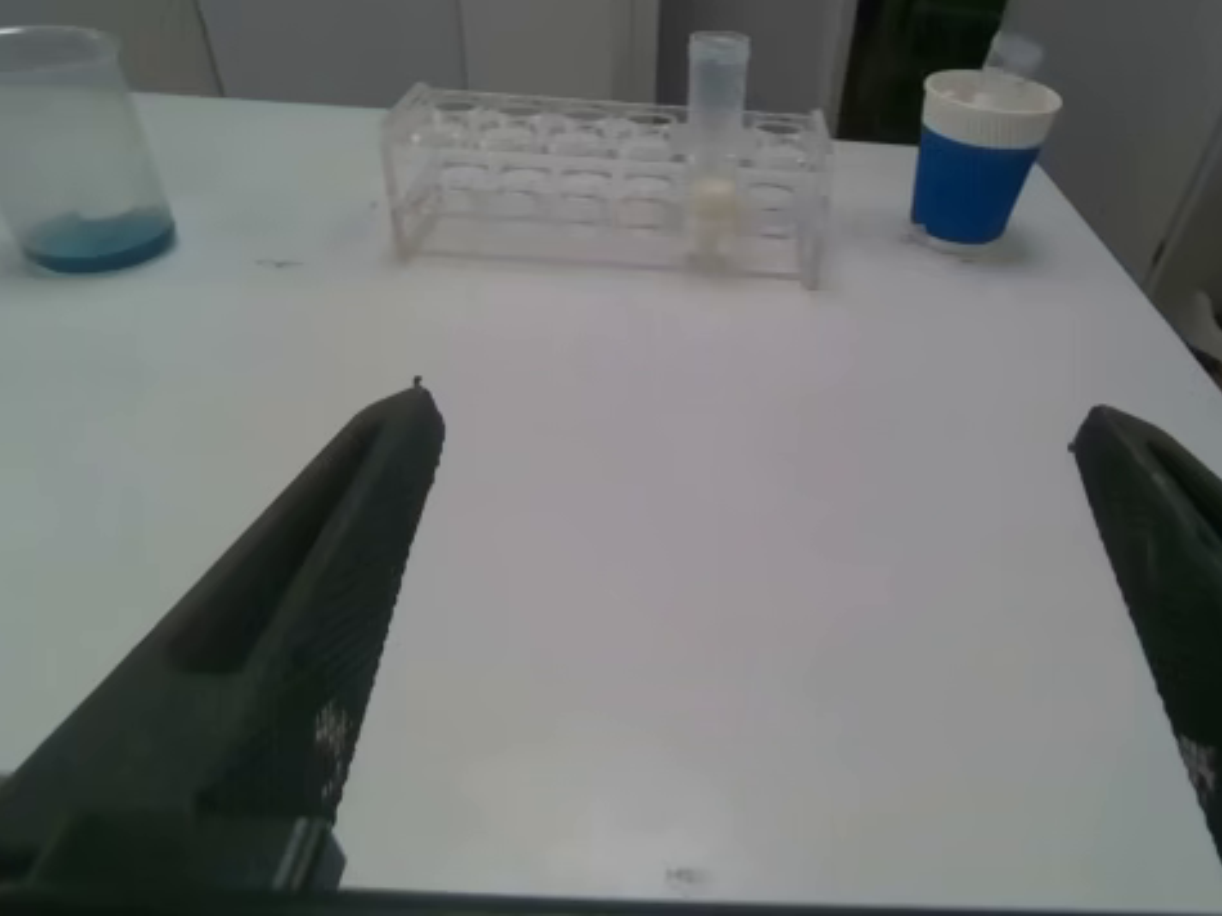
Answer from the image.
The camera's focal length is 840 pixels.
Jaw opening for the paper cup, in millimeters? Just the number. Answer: 63
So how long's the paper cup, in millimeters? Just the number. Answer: 100
